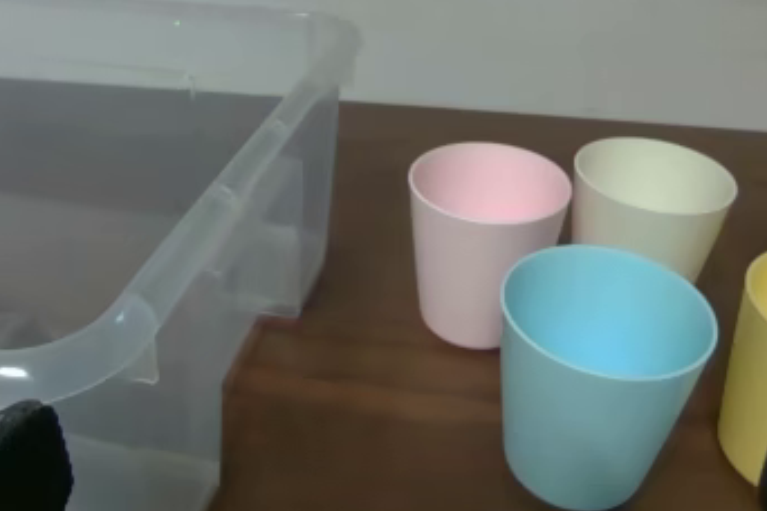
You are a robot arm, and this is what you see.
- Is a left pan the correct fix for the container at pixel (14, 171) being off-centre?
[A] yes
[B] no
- A
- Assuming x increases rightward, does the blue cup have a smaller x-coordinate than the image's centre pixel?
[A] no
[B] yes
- A
